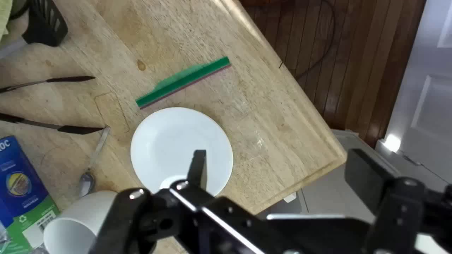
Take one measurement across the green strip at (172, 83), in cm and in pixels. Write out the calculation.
Physical span ~ 16.7 cm
Endpoints: (135, 102), (227, 57)
Span in the image = sqrt((227 - 135)**2 + (102 - 57)**2) = 102 px
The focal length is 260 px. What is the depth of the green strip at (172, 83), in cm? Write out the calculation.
Depth = focal length * physical span / span in the image = 260 * 16.7 / 102 = 42.6 cm
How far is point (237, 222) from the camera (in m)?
0.09
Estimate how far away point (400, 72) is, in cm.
123.0
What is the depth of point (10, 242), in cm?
42.3
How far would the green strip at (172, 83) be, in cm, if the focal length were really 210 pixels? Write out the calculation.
Depth = focal length * physical span / span in the image = 210 * 16.7 / 102 = 34.4 cm
